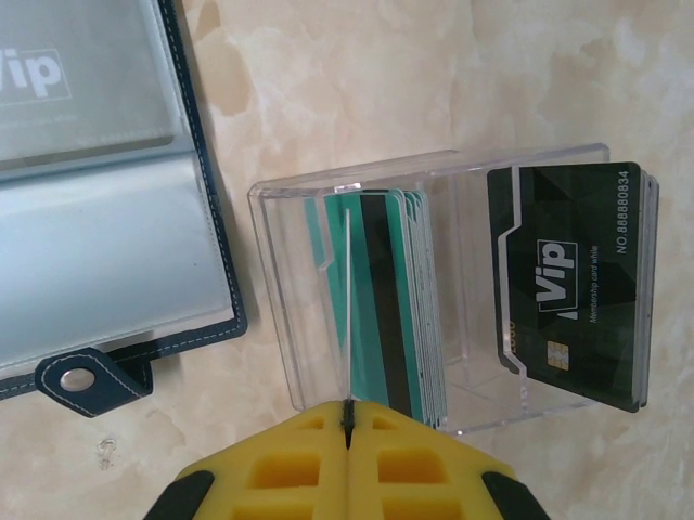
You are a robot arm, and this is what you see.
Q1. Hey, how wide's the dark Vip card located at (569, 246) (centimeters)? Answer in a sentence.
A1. That'd be about 5.2 centimeters.

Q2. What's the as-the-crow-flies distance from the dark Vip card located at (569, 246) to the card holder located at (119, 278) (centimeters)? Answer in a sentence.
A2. I'd say 16.0 centimeters.

